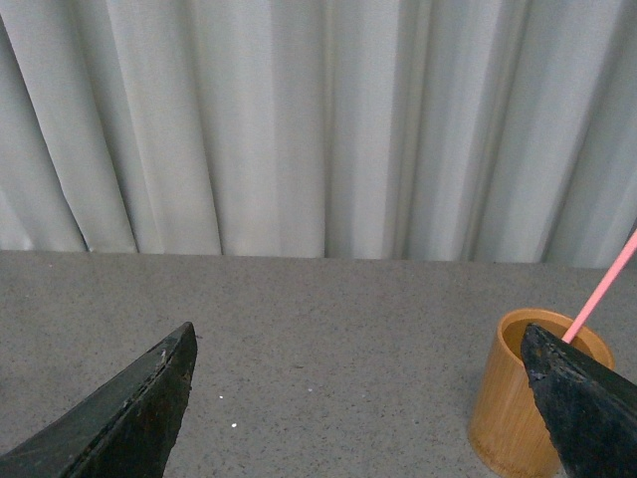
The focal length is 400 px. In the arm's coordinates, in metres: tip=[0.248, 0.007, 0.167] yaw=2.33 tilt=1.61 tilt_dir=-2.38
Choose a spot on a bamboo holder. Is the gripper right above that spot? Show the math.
Bamboo holder: at (510, 438)
Spot straight below the gripper: below the image
Gap right in the image ≈ 0.141 m
Gap up in the image ≈ 0.132 m
Image right, in the arm's axes = (cos(yaw), sin(yaw)) = (cos(2.33), sin(2.33)) = (-0.688, 0.725)
Image up, in the arm's axes = (-sin(yaw), cos(yaw)) = (-0.725, -0.688)
Move = gap right × image right + gap up × image up = 0.141 × (-0.688, 0.725) + 0.132 × (-0.725, -0.688) = (-0.193, 0.011) m
Goal = tip + move = (0.248, 0.007) + (-0.193, 0.011) = (0.055, 0.018) m
Distance to move = √((-0.193)² + 0.011²) = 0.193 m
Lined up (within 0.02 m)? 0.193 ≥ 0.02, so no
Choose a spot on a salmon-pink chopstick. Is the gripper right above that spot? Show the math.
Salmon-pink chopstick: at (595, 298)
Spot straight below the gripper: below the image
Gap right in the image ≈ 0.201 m
Gap up in the image ≈ 0.171 m
Image right, in the arm's axes = (cos(yaw), sin(yaw)) = (cos(2.33), sin(2.33)) = (-0.688, 0.725)
Image up, in the arm's axes = (-sin(yaw), cos(yaw)) = (-0.725, -0.688)
Move = gap right × image right + gap up × image up = 0.201 × (-0.688, 0.725) + 0.171 × (-0.725, -0.688) = (-0.262, 0.028) m
Goal = tip + move = (0.248, 0.007) + (-0.262, 0.028) = (-0.014, 0.035) m
Distance to move = √((-0.262)² + 0.028²) = 0.263 m
Lined up (within 0.02 m)? 0.263 ≥ 0.02, so no
